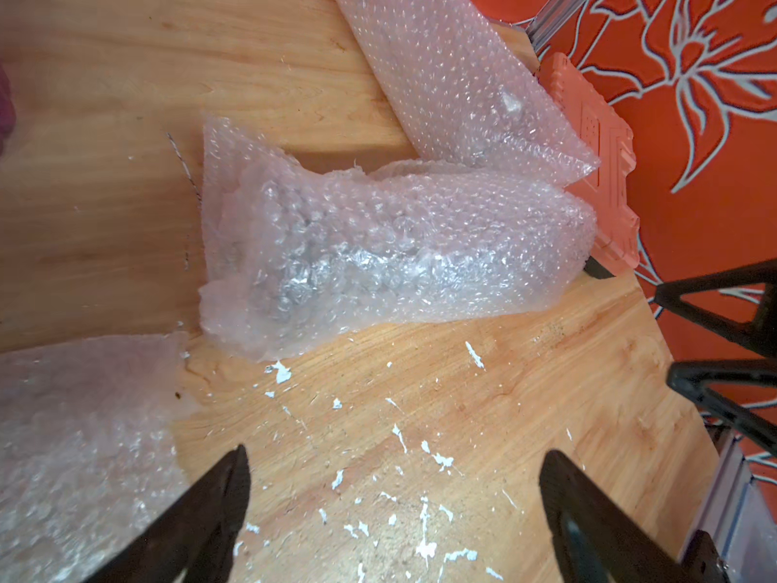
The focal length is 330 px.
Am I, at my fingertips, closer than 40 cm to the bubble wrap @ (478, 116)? yes
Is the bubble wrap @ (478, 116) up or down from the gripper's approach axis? up
